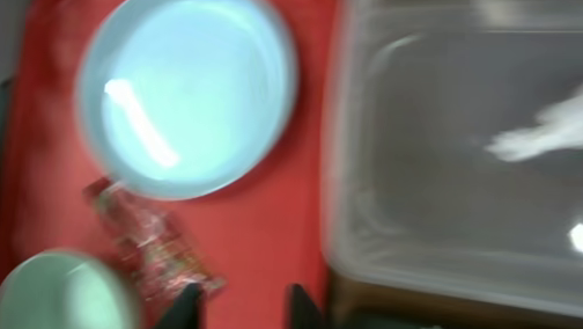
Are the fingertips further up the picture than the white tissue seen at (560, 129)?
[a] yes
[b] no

b

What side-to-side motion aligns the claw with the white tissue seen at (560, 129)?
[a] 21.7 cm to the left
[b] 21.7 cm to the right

b

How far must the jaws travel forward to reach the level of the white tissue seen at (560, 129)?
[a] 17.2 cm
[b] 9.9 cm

a

